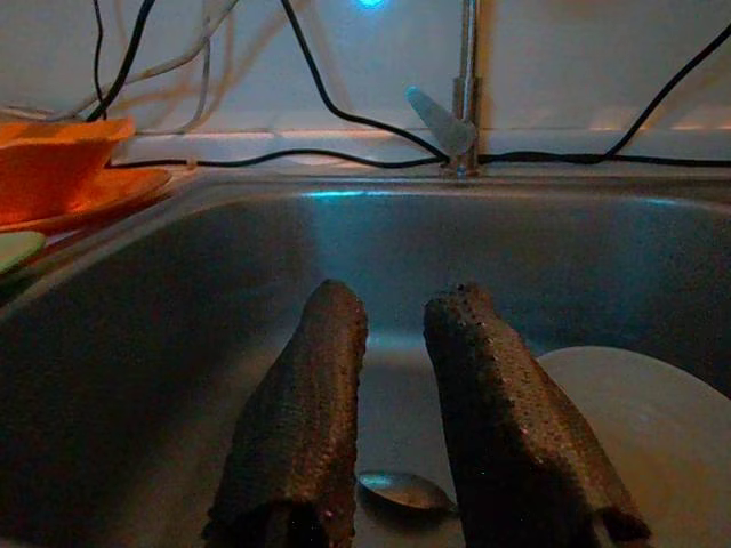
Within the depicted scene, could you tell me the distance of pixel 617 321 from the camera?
1.360 feet

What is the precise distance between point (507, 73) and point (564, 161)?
10.8 centimetres

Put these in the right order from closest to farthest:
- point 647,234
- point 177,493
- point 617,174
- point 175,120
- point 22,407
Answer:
1. point 22,407
2. point 177,493
3. point 647,234
4. point 617,174
5. point 175,120

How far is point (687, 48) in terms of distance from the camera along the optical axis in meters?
0.422

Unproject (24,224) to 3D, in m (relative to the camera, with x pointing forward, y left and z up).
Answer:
(0.323, 0.242, 0.030)

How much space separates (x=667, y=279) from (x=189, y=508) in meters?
0.420

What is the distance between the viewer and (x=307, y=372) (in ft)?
0.223

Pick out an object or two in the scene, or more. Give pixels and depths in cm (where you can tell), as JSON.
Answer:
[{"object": "white bowl", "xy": [651, 434], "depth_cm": 32.5}, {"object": "spoon", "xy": [400, 491]}, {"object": "tap", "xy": [462, 79], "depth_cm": 41.9}]

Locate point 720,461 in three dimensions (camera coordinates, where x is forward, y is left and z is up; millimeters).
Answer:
(301, -234, -129)

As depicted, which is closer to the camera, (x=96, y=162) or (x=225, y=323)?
(x=96, y=162)

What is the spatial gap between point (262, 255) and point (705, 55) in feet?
1.475

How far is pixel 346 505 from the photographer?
62mm

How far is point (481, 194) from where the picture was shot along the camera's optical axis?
1.374 feet

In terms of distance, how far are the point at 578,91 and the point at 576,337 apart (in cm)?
24.3

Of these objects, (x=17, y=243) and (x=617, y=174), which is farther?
(x=617, y=174)

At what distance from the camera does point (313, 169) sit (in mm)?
505

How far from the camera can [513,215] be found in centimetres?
41.5

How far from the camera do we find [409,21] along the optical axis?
456mm
